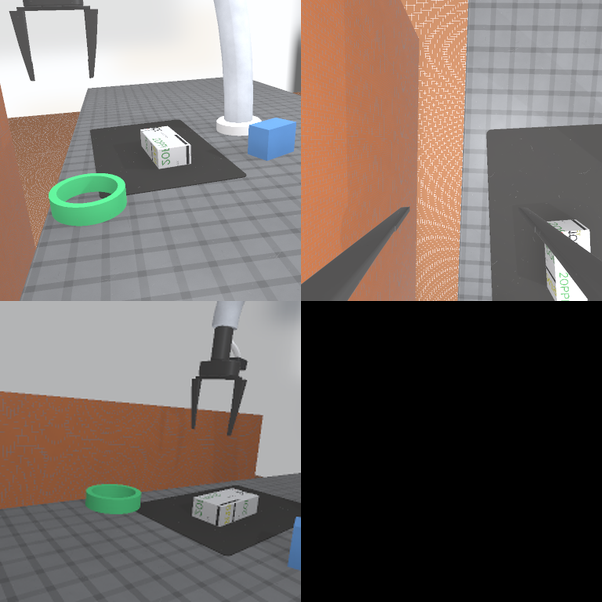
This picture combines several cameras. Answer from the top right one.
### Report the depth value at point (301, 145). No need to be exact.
0.36 m

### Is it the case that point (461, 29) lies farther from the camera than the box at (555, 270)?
Yep

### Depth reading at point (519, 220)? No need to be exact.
0.28 m

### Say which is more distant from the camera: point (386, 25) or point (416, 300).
Point (416, 300)

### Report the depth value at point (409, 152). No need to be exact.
1.03 m

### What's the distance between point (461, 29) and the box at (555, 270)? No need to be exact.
1.32 m

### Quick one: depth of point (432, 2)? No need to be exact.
1.12 m

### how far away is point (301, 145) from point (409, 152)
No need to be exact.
0.67 m

